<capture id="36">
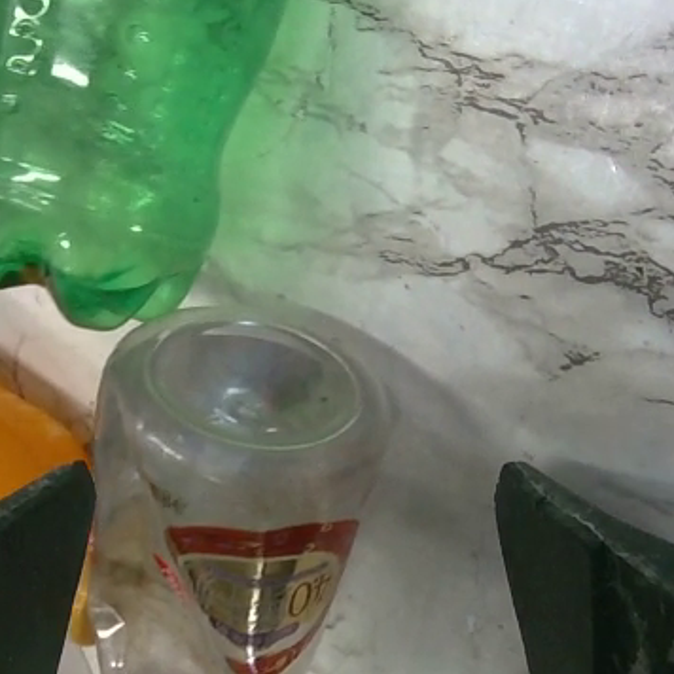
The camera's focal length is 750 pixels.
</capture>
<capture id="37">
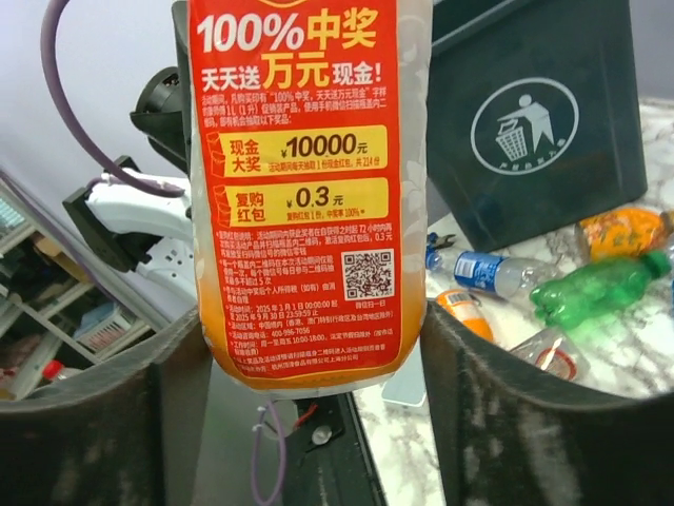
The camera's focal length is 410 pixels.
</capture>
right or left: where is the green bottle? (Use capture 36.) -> left
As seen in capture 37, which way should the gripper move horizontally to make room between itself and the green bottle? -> left
